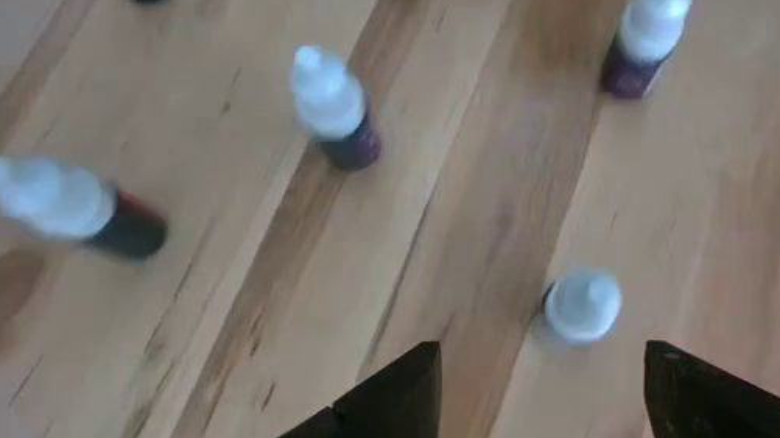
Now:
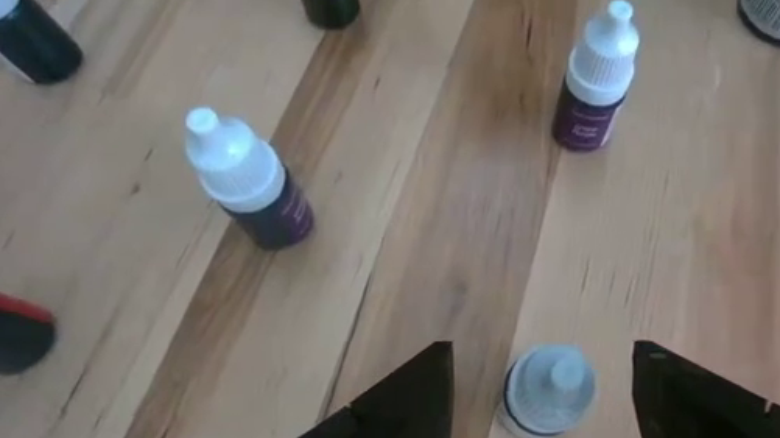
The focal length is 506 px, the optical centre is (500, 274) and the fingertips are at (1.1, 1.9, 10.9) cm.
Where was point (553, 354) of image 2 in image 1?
[586, 276]
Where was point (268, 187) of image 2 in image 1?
[352, 119]
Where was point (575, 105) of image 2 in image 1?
[624, 56]
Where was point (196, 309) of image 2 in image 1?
[281, 219]
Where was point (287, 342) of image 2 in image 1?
[356, 254]
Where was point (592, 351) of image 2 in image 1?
[619, 278]
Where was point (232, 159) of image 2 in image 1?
[329, 94]
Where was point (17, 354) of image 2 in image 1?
[138, 244]
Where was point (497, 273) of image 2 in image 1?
[540, 205]
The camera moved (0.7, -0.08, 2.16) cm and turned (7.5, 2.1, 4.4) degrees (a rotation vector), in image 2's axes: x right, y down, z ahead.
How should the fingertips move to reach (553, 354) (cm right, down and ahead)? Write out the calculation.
In image 1: (586, 276)
Lens distortion: small
Corrected for the turn = (586, 276) rotated by (-7.5, -2.1, -4.4) degrees = (570, 336)
Disparity in y = 336 - 354 = -18 px
Pixels from centre = 336 - 274 = 62 px
Depth = (focal length * move down - pixels from centre * move ahead) / disparity = (506 * (-0.08) - 62 * 2.16) / (-18) = (-40.48 - 133.92) / (-18) = -174.4 / (-18) = 9.7 cm
Right of the camera = (x - centre x) * depth / focal length = (553 - 500) * 9.7 / 506 = 1.0 cm
Down from the camera = (y - centre y) * depth / focal length = (354 - 274) * 9.7 / 506 = 1.5 cm
Offset = (right, down, depth) - fingertips = (1.0, 1.5, 9.7) - (1.1, 1.9, 10.9) = (-0.1, -0.4, -1.2) cm
If I closed now, would that point be between the fingertips? yes
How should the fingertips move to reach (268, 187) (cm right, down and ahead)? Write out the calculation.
In image 1: (352, 119)
Lens distortion: small
Corrected for the turn = (352, 119) rotated by (-7.5, -2.1, -4.4) degrees = (328, 200)
Disparity in x = 328 - 268 = 60 px
Pixels from centre = 328 - 500 = -172 px
Depth = (focal length * move right - pixels from centre * move ahead) / disparity = (506 * 0.7 - (-172) * 2.16) / 60 = (354.2 - (-371.52)) / 60 = 725.72 / 60 = 12.1 cm
Right of the camera = (x - centre x) * depth / focal length = (268 - 500) * 12.1 / 506 = -5.5 cm
Down from the camera = (y - centre y) * depth / focal length = (187 - 274) * 12.1 / 506 = -2.1 cm
Offset = (right, down, depth) - fingertips = (-5.5, -2.1, 12.1) - (1.1, 1.9, 10.9) = (-6.6, -4.0, 1.2) cm
If I closed now, would that point be between the fingertips? no
